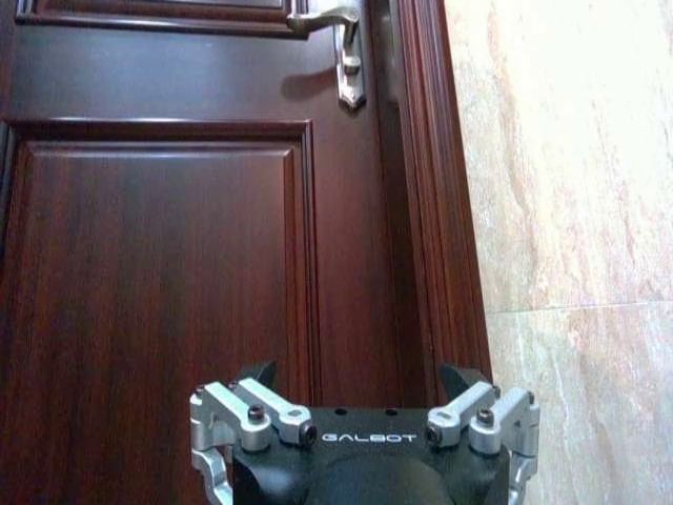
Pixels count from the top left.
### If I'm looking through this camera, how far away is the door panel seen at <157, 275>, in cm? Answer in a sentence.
The door panel seen at <157, 275> lies at roughly 47.3cm from the camera.

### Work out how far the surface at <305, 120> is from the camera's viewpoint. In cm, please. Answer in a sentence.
In camera coordinates, the surface at <305, 120> has a depth of 55.6cm.

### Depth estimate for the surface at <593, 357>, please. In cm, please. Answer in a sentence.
Relative to the camera, the surface at <593, 357> sits at a depth of 43.7cm.

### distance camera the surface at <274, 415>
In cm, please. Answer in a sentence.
The camera's distance to the surface at <274, 415> comes out to 13.0cm.

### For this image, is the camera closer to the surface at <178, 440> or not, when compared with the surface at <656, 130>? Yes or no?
yes

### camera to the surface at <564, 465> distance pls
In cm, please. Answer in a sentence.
The camera is separated from the surface at <564, 465> by 40.4cm.

